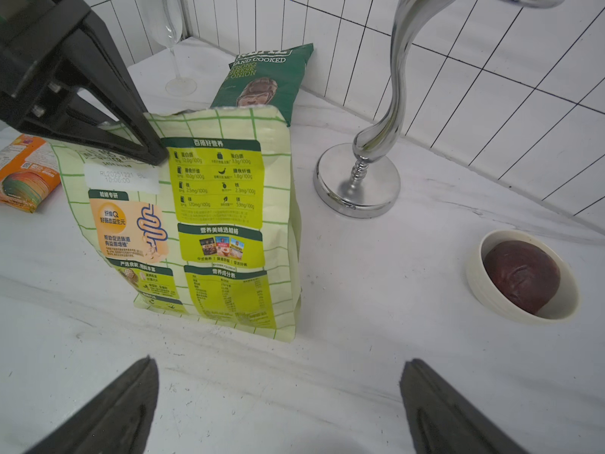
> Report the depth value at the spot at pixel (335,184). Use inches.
Its depth is about 17 inches.
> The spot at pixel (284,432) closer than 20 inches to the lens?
Yes.
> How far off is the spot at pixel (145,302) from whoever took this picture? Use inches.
It's roughly 12 inches from the lens.
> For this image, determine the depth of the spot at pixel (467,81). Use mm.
Maybe 458 millimetres.
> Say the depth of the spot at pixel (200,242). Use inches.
About 9 inches from the camera.
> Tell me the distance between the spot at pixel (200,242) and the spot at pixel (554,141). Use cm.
57 centimetres or so.
